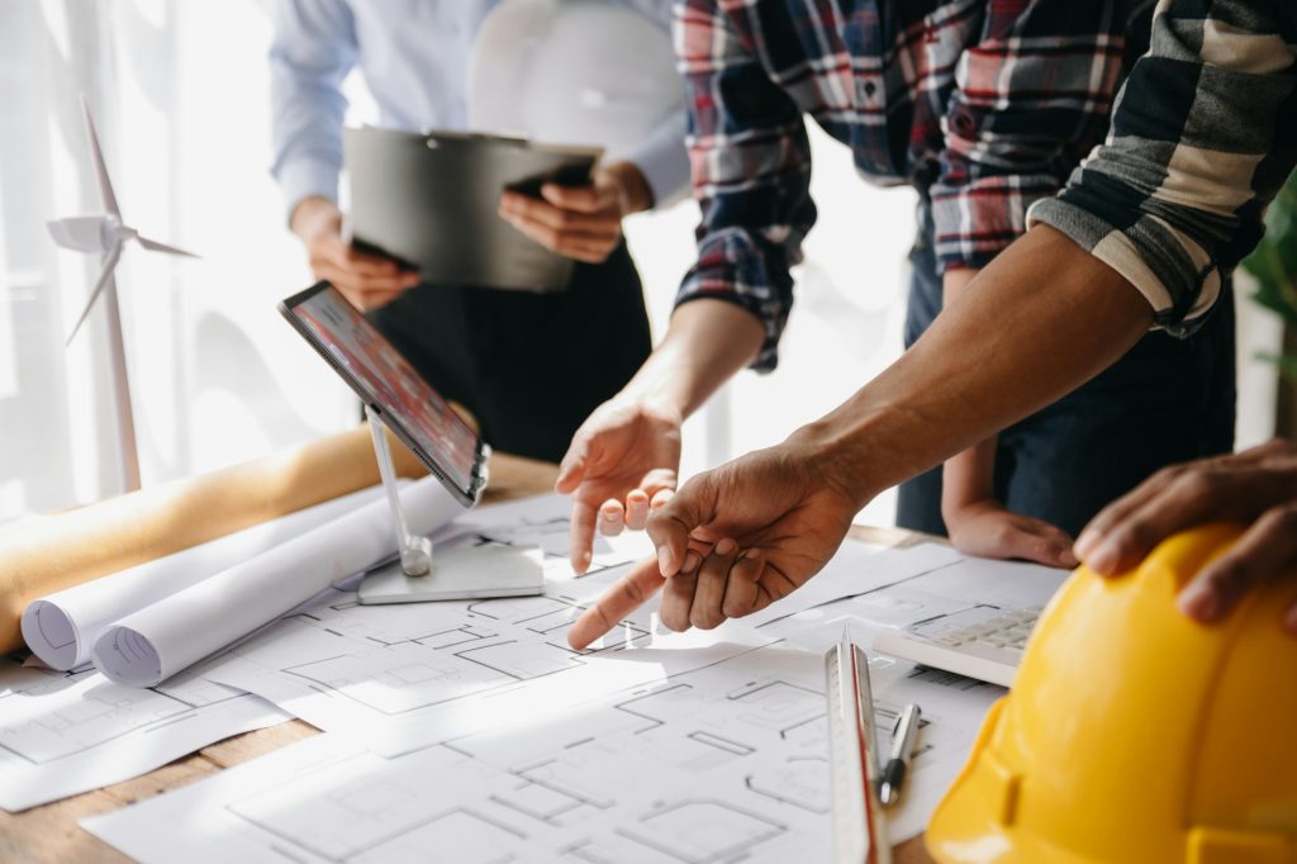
| closer to viewer the wind turbine model at pixel 112,252 vs the white rolled paper at pixel 260,589 | the white rolled paper |
| length estimate for the clipboard at pixel 457,203 | 0.3 metres |
| object width the clipboard at pixel 457,203 | 0.2 metres |
| real length of the wind turbine model at pixel 112,252 | 0.4 metres |
| point-to-point distance the dark trousers at pixel 1091,418–the white rolled paper at pixel 260,589 | 0.9 metres |
| further back: the clipboard at pixel 457,203 or the dark trousers at pixel 1091,418 | the clipboard |
